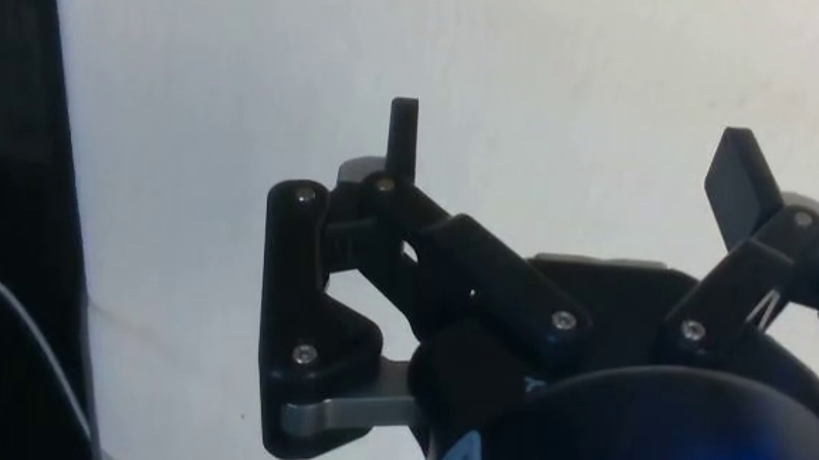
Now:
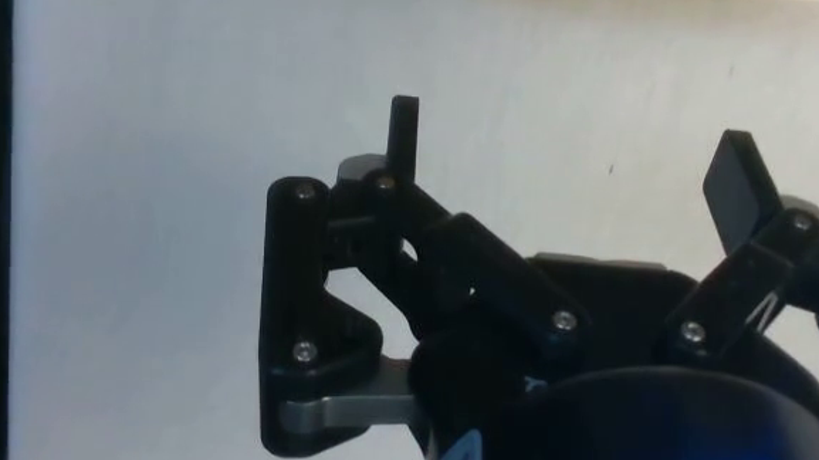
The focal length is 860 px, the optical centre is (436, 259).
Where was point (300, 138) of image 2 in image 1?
out of view
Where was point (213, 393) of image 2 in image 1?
[251, 186]
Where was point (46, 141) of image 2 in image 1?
out of view
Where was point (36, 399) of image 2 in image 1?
[100, 195]
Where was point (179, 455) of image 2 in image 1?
[228, 243]
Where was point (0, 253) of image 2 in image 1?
[53, 59]
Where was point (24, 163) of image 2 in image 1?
out of view
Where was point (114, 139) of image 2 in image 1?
out of view
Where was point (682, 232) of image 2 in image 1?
[669, 9]
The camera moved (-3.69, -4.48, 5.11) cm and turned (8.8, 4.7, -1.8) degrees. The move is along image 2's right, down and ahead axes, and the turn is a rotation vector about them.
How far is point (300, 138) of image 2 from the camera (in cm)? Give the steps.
Match in image 1: out of view, so can't triangulate
Depth ≈ 42.8 cm
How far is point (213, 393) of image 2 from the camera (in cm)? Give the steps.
Match in image 1: (251, 186)
Lens distortion: small
Without the rotation = (251, 186) rotated by (-8.8, -4.7, 1.8) degrees = (176, 311)
Parallax in y = 311 - 393 = -82 px
Pixels from centre = 311 - 259 = 52 px
Depth = (focal length × move down - pixels from centre × move ahead) / parallax = (860 × (-4.48) - 52 × 5.11) / (-82) = (-3852.8 - 265.72) / (-82) = -4118.52 / (-82) = 50.2 cm
